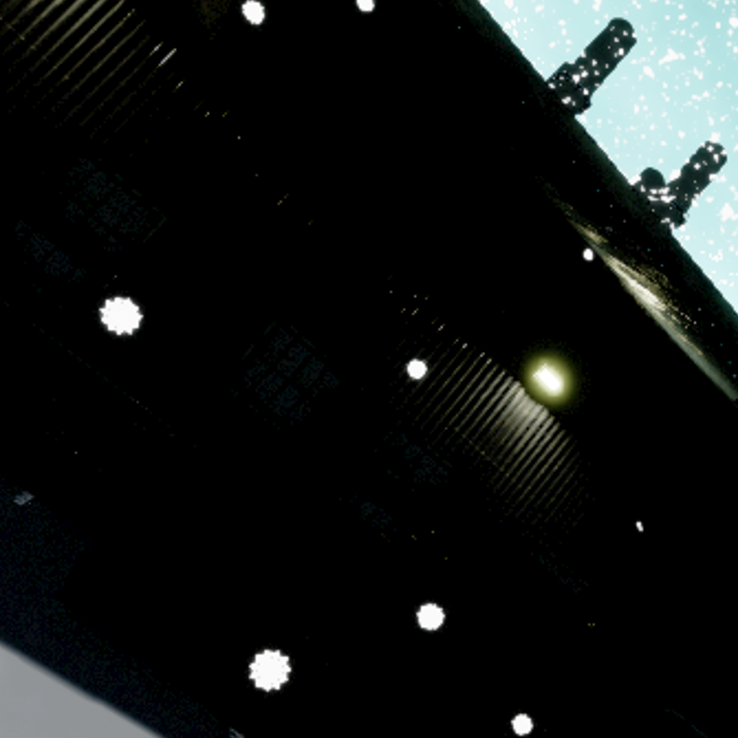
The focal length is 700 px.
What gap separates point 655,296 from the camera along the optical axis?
326 inches

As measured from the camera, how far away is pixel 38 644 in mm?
5251

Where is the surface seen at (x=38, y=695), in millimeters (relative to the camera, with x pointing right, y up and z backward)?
(-1991, -2073, -4675)

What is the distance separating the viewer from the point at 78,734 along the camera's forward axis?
4544 millimetres

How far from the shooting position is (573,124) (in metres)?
5.67

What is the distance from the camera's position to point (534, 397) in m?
12.2

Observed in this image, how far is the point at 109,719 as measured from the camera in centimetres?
490

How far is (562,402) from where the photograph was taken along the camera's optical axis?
1225 cm

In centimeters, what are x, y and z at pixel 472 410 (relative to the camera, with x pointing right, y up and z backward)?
(191, -76, -1196)

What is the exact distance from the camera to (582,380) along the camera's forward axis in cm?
1231

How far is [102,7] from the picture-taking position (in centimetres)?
1101
